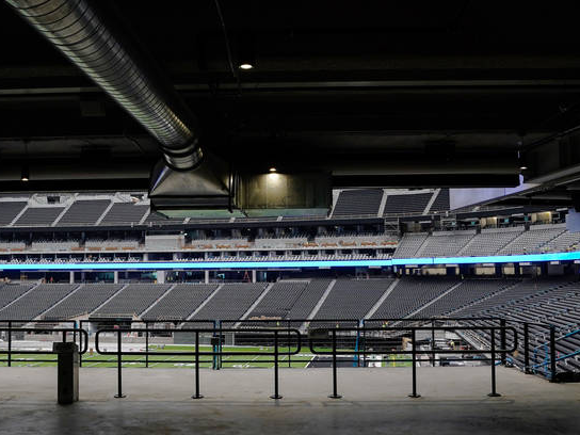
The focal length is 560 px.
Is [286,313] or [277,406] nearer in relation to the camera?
[277,406]

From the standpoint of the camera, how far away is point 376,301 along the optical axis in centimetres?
3367

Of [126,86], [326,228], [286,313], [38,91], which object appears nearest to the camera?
[126,86]

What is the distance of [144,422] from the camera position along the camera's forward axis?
595 cm

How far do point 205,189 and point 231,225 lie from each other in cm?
3420

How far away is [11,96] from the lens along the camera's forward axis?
6.56 meters

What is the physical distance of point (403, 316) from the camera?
102 feet

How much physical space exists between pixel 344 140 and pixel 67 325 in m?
27.9

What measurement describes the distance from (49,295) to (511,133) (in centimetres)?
3624

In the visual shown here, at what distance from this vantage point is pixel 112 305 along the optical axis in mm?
35573

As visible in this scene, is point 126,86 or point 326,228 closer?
point 126,86

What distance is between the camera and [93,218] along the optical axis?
43.3 meters

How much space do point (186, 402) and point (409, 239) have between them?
32827 millimetres

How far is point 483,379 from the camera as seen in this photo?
852 centimetres

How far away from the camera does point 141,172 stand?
8915mm

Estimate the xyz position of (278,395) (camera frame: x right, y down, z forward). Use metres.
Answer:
(-0.16, 2.33, 7.29)

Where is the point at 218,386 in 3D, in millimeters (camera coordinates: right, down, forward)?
(-1043, 2431, 7971)

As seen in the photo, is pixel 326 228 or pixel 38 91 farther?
pixel 326 228

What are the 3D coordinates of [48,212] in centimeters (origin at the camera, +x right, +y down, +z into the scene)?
(-1954, -36, 4457)

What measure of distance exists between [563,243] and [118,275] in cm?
3096

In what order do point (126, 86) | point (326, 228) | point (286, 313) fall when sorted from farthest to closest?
point (326, 228) → point (286, 313) → point (126, 86)

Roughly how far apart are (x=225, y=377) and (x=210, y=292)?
94.0 ft

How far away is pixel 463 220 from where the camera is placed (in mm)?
37091
